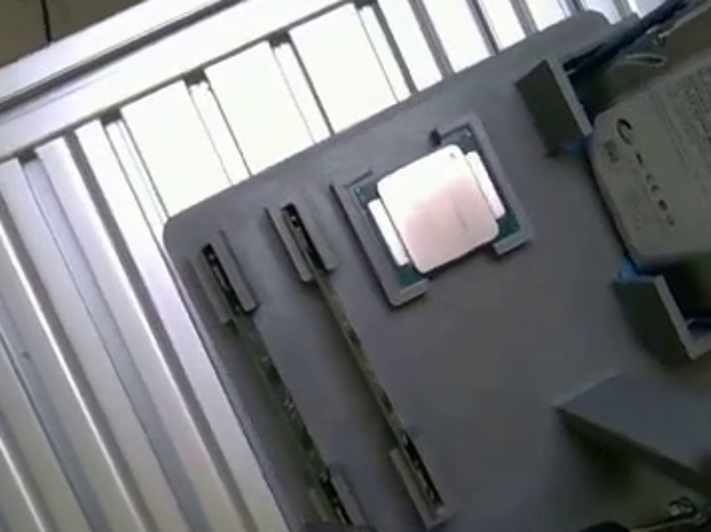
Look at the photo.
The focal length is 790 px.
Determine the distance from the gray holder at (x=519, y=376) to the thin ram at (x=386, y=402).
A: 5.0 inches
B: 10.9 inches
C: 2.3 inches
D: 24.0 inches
C
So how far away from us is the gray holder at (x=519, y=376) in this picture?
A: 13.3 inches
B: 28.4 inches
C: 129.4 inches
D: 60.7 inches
A
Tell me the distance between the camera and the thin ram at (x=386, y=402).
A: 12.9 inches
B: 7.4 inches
A
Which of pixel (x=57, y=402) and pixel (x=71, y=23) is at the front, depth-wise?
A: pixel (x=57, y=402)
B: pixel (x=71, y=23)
A
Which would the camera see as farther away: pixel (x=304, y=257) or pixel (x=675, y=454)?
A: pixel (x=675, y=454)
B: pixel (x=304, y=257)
B
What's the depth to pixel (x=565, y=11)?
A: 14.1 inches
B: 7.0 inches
A
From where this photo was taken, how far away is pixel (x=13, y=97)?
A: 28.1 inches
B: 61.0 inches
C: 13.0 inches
C
